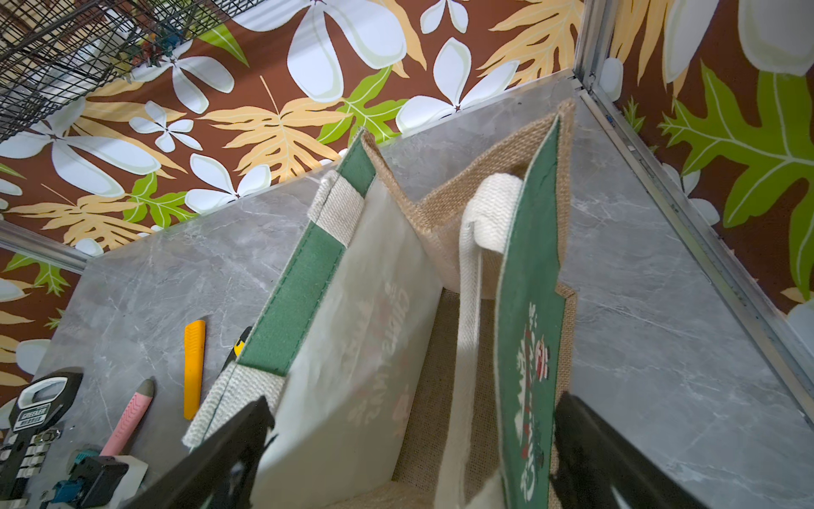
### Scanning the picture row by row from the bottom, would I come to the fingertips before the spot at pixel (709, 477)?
No.

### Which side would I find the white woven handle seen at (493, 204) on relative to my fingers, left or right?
For the white woven handle seen at (493, 204), it's right.

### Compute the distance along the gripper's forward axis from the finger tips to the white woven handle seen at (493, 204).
Roughly 6.7 cm.

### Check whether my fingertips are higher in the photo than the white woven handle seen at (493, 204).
No.

